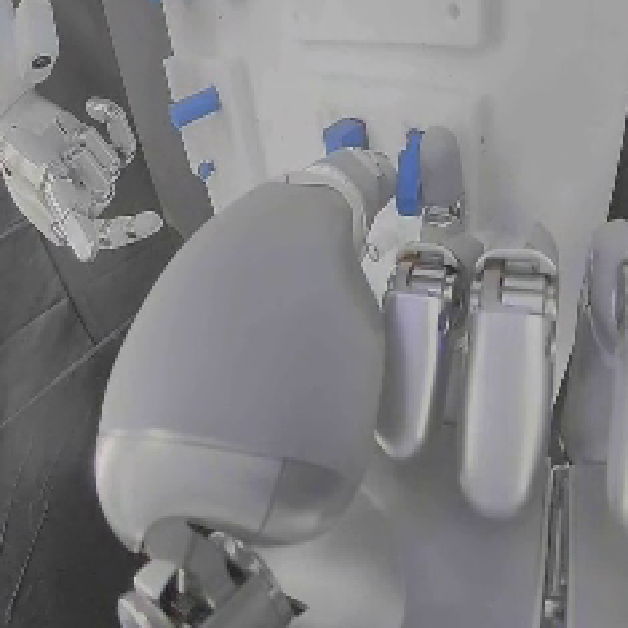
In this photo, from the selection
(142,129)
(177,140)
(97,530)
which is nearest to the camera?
(177,140)

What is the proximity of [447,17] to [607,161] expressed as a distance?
2.72 inches

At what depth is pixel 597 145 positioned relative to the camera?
89 mm

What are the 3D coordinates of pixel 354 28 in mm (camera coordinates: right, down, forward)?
(15, -97, 133)

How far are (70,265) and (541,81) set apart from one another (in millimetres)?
1302

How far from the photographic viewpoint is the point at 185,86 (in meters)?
0.291

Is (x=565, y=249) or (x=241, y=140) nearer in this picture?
(x=565, y=249)

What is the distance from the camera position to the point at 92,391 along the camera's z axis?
3.515 ft

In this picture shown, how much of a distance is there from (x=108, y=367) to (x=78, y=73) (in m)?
0.752

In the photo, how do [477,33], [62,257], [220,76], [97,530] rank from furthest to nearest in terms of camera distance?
[62,257]
[97,530]
[220,76]
[477,33]

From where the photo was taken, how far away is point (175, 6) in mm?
271

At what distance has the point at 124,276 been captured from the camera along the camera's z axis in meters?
1.182

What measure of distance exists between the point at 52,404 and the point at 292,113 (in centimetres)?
124.2

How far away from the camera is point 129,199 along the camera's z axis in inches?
44.07

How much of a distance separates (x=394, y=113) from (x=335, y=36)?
4.2cm

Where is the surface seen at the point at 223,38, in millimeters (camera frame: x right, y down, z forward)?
(-72, -158, 231)

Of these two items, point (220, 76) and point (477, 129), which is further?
point (220, 76)

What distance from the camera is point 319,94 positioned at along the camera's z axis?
16.9 cm

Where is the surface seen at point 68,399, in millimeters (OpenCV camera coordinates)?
(-790, 258, 1053)

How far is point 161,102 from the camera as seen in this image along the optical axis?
0.424 meters

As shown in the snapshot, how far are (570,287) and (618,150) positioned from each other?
0.050m

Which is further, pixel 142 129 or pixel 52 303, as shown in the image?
pixel 52 303

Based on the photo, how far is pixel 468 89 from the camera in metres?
0.116
